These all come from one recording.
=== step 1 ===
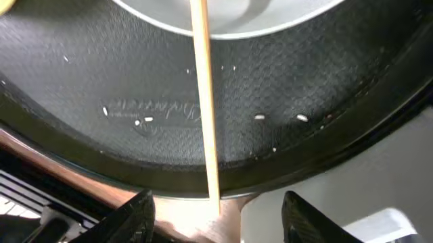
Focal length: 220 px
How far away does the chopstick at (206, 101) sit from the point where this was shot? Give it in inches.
Its depth is about 5.0 in.

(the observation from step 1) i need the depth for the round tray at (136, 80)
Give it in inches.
6.3 in from the camera.

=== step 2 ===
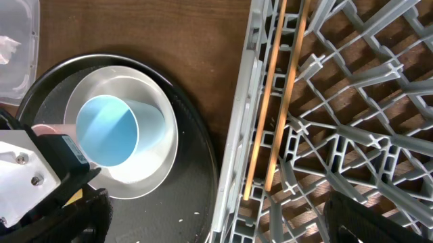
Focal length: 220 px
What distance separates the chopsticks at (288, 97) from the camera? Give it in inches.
That's 9.6 in.

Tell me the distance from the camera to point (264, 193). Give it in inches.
Roughly 10.4 in.

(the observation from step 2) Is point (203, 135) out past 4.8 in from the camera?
yes

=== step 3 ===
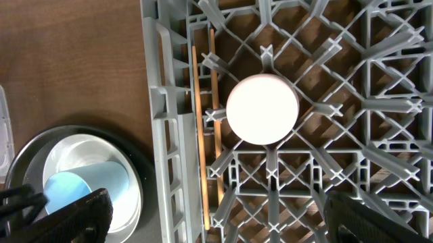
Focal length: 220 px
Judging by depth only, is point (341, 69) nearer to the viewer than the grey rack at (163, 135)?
no

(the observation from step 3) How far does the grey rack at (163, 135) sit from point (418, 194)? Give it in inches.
Around 11.0 in.

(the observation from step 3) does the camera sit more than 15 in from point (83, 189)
no

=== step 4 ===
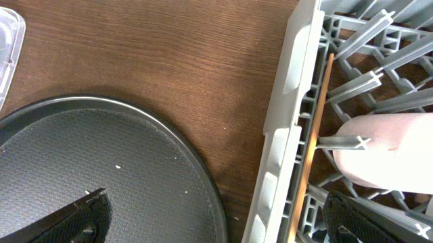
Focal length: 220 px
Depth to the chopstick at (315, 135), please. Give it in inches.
It's roughly 9.5 in from the lens.

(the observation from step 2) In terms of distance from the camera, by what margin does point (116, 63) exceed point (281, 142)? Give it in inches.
Just about 1.7 in.

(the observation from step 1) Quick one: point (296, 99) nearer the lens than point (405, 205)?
no

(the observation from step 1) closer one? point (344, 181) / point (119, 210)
Point (119, 210) is in front.

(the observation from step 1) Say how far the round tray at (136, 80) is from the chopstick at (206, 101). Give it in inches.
Looks like 2.5 in.

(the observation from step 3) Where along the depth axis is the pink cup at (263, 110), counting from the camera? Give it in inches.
The camera is 6.9 in from the pink cup at (263, 110).

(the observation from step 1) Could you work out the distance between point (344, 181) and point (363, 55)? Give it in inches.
Around 2.9 in, point to point.

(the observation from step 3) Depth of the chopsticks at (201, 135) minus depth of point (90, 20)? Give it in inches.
-2.3 in.

